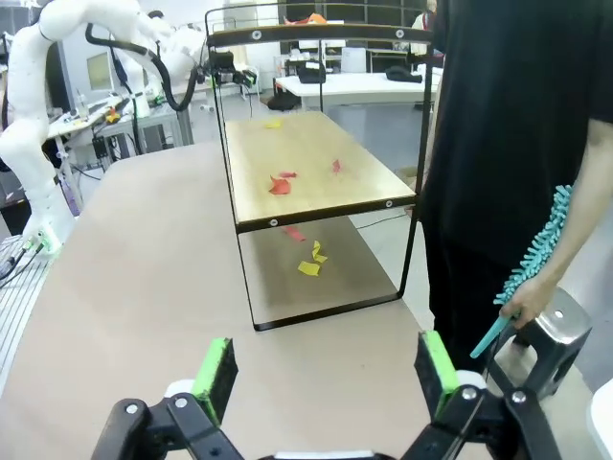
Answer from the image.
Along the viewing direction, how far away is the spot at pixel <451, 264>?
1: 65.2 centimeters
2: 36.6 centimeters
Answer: 1
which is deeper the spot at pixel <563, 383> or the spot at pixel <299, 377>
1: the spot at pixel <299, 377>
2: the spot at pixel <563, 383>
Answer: 2
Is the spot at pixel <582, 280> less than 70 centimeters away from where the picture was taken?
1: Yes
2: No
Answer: 2
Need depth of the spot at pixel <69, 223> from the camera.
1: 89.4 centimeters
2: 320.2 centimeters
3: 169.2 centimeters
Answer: 1
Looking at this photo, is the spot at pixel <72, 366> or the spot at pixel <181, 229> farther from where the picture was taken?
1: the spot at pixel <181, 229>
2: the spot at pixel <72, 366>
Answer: 1
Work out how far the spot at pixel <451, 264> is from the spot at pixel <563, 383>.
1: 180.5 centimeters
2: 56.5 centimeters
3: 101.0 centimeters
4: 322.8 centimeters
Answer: 3
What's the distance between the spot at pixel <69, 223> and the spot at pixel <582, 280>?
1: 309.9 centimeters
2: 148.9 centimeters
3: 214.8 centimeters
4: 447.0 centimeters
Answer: 3
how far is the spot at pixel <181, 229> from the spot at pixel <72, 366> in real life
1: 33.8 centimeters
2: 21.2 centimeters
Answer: 1
